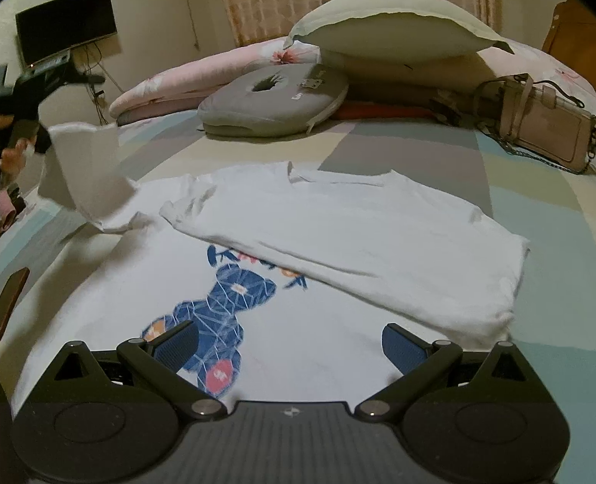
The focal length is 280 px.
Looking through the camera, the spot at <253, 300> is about 235 millimeters away.
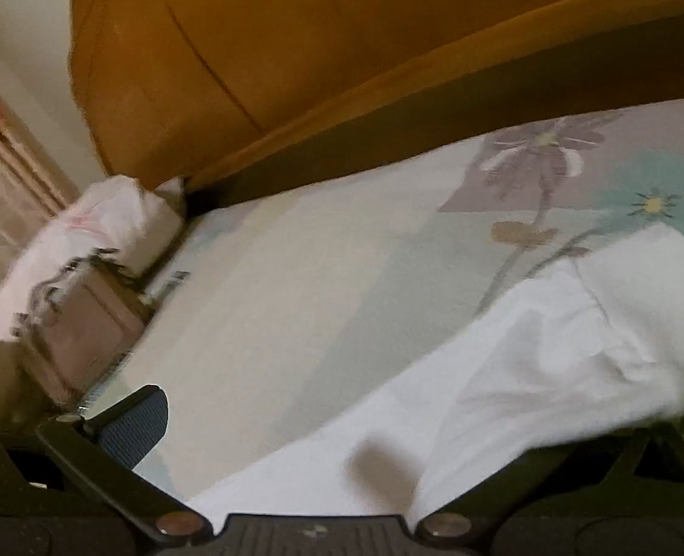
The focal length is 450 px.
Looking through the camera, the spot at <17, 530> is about 45 millimeters away.
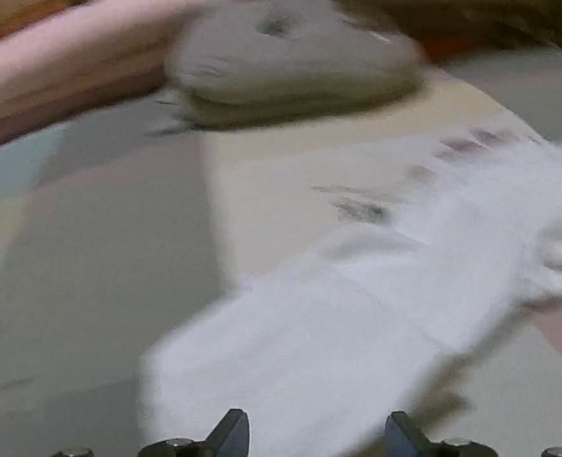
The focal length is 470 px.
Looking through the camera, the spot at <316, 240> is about 353 millimeters away.
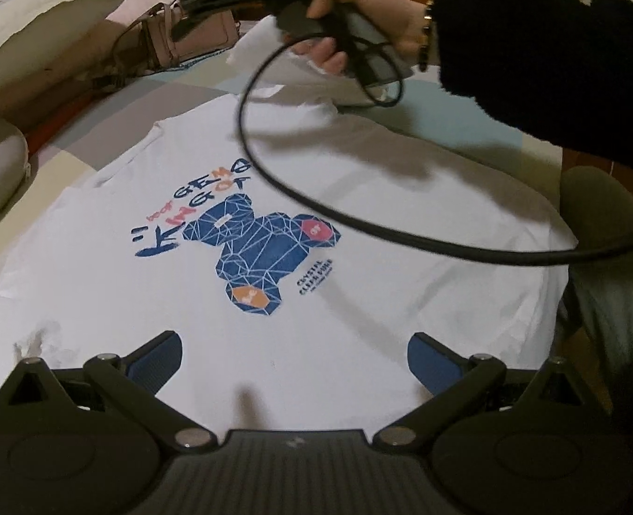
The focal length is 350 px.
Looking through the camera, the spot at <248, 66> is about 355 millimeters away.
